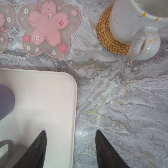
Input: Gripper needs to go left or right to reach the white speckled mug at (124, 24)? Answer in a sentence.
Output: The white speckled mug at (124, 24) lies to the gripper's right.
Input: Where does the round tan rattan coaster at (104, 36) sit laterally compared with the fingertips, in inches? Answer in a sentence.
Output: Taken left-right from the claw, the round tan rattan coaster at (104, 36) is located 3.1 inches right.
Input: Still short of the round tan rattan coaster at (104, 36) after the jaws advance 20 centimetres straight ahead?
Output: No
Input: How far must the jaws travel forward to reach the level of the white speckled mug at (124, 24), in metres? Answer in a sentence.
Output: The forward distance from the fingertips along the gripper's axis to the white speckled mug at (124, 24) is 0.101 metres.
